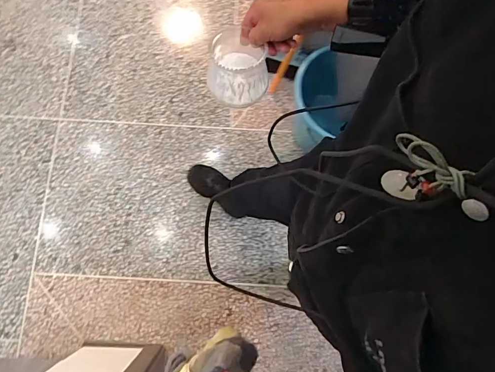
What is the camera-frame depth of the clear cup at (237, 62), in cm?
66.4
